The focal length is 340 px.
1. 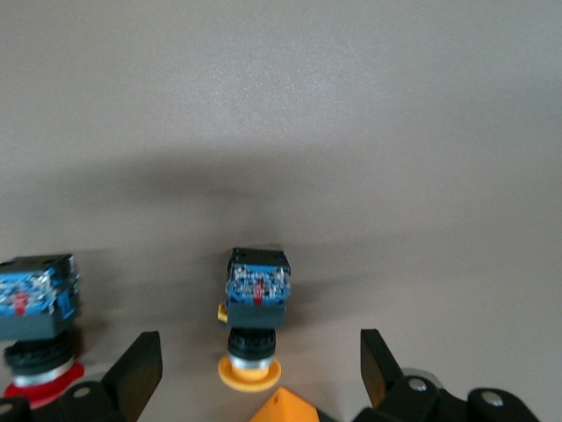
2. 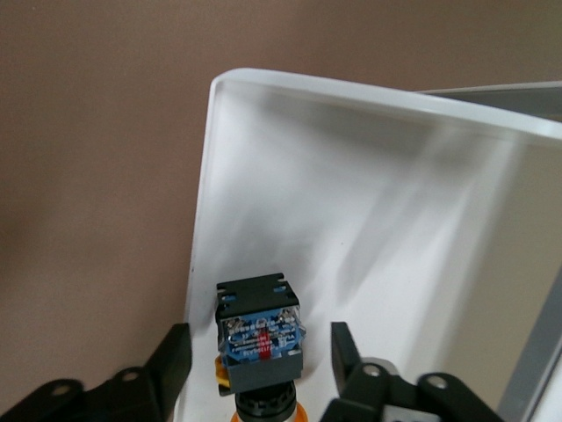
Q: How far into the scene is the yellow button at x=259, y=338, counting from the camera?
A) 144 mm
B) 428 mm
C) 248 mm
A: A) 144 mm
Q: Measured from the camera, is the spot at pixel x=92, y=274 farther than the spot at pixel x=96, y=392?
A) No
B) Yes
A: B) Yes
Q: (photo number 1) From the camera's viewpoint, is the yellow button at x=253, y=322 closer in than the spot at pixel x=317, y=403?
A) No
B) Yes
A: B) Yes
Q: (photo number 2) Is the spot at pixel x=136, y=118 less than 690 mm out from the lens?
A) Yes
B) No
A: A) Yes
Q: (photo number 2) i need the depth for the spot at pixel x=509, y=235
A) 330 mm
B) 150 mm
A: B) 150 mm
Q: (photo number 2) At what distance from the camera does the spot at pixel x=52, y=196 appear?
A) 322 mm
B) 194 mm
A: A) 322 mm
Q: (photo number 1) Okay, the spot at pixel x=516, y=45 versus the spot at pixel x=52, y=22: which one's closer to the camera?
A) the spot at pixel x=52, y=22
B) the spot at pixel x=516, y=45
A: A) the spot at pixel x=52, y=22
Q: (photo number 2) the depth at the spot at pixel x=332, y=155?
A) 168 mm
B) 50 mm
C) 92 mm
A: A) 168 mm
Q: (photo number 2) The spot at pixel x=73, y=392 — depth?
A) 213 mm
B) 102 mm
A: B) 102 mm
